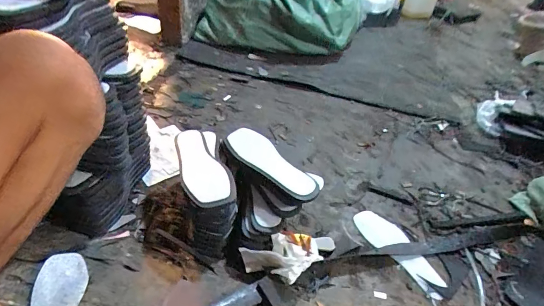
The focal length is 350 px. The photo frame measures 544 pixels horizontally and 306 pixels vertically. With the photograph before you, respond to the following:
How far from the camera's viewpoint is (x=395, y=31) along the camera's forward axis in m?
1.559

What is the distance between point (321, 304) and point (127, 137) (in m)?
0.484

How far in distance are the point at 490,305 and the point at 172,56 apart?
4.332ft

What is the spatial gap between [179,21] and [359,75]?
2.735 ft

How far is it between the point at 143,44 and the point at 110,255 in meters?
1.067

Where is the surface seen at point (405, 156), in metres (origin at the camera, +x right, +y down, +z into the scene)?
(0.388, 0.010, 1.006)

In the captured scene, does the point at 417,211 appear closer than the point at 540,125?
Yes

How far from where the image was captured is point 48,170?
387 mm

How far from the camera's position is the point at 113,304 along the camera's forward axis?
560 mm

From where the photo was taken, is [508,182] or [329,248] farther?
[508,182]

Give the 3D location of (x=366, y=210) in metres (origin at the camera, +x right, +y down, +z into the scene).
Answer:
(0.233, 0.141, 0.855)

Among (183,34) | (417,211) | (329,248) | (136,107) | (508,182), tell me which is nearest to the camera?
(136,107)

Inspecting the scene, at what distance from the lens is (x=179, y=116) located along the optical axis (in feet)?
3.590

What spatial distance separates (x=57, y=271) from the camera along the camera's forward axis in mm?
596

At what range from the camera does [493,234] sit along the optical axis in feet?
2.680

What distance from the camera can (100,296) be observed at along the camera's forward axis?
0.567 metres

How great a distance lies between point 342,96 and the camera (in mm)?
1240

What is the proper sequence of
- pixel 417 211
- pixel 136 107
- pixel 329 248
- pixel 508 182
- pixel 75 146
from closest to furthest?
pixel 75 146
pixel 136 107
pixel 329 248
pixel 417 211
pixel 508 182

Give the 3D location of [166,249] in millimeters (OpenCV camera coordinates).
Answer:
(-217, 197, 707)

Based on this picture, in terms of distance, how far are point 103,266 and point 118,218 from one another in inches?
6.01

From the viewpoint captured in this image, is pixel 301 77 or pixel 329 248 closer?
pixel 329 248

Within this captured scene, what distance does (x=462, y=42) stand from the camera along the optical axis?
5.352 ft

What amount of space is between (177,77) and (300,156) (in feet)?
2.026
